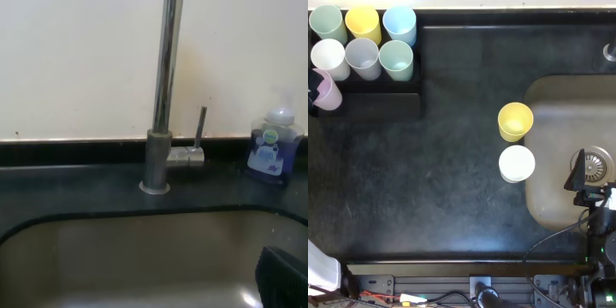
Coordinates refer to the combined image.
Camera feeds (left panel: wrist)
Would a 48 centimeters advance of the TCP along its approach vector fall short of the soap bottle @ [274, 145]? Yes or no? no
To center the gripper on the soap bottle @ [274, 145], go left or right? right
